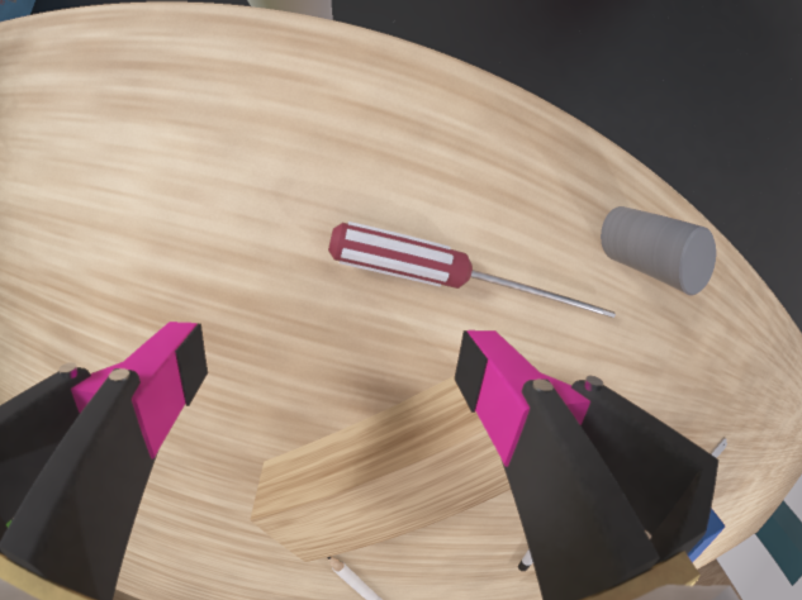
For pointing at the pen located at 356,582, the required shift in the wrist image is down.
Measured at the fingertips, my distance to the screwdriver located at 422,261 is 1.9 inches.
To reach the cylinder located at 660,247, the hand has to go right.
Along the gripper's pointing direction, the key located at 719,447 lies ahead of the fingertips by 1.4 inches.
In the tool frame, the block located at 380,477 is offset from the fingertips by 0.7 inches right, 2.3 inches down and 0.3 inches forward.
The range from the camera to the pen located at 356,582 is 8.5 inches.
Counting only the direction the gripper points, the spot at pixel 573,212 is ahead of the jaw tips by 1.8 inches.
